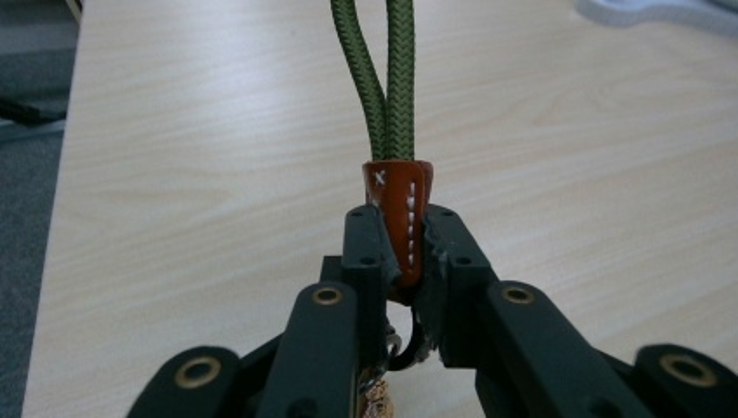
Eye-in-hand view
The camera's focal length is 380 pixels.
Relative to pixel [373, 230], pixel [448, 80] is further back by 19.8 centimeters.
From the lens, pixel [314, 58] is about 28.7 centimeters away.
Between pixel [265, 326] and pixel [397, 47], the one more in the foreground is pixel [397, 47].
